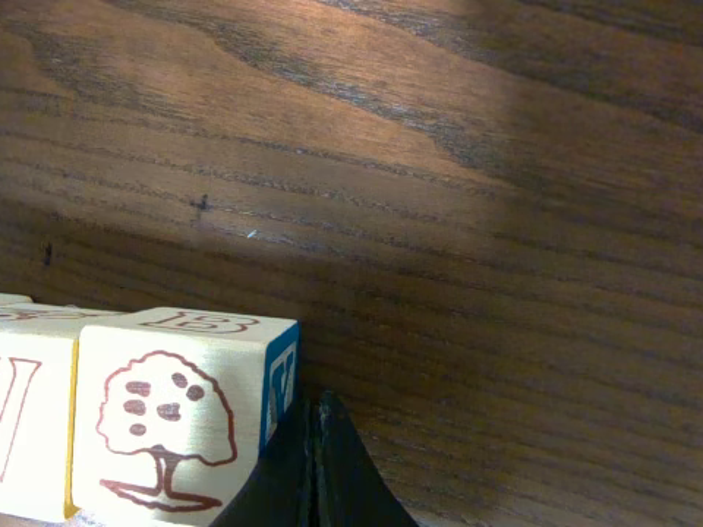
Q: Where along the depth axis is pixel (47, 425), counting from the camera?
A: ~6.9 cm.
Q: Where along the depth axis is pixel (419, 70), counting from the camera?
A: ~9.7 cm.
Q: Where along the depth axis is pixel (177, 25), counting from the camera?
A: ~9.9 cm.
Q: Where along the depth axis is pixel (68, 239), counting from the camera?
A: ~10.1 cm.
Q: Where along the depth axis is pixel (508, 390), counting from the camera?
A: ~9.6 cm.
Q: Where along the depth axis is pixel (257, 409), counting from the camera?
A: ~7.0 cm.
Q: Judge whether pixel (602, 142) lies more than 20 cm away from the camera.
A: No.
